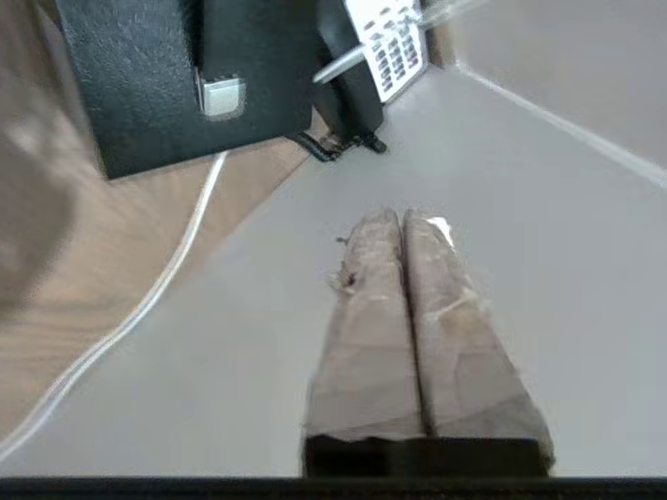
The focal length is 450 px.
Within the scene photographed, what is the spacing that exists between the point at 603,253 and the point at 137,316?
550mm

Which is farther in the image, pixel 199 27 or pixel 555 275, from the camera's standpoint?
pixel 555 275

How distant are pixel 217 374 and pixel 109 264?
17.6cm

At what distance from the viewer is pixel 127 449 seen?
54.5cm

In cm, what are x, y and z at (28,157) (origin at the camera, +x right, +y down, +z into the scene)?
(-26.3, -8.0, 40.2)

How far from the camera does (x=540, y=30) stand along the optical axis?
40.0cm

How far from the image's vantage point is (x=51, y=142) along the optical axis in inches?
16.00

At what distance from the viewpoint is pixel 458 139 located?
1.698ft

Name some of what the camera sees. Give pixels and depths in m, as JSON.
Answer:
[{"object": "case", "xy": [145, 84], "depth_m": 0.278}]

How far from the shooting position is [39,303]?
496 mm

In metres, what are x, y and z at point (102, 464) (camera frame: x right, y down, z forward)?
(-0.277, 0.258, 0.551)

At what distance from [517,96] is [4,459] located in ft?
2.59

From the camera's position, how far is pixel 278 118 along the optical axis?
356 millimetres

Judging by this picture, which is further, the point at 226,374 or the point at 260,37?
the point at 226,374

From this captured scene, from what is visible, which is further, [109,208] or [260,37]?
[109,208]

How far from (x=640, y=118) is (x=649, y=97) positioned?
0.086ft

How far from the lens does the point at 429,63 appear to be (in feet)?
1.89

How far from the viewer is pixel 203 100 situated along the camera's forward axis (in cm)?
30.4
